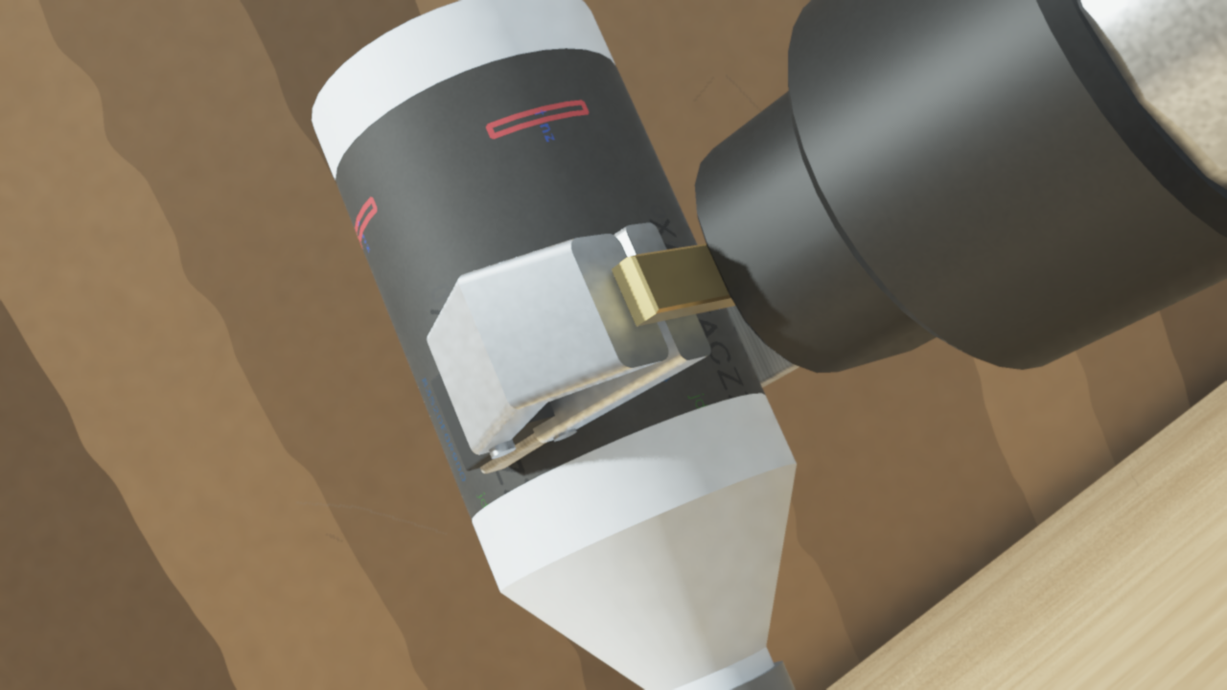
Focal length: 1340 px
Distance, the spot at pixel column 711, row 507 to the spot at pixel column 448, row 149? I need it in cm. Roughly is fine. Leave out the unit.
=> 9
From where the camera stands, is the spot at pixel column 662, row 317 or the spot at pixel column 943, row 173 closer?
=> spot at pixel column 943, row 173
Looking from the camera, how much further away is the spot at pixel column 112, row 559 than the spot at pixel column 708, row 634? I need it in cm. Roughly is fine. Leave out the unit.
=> 11
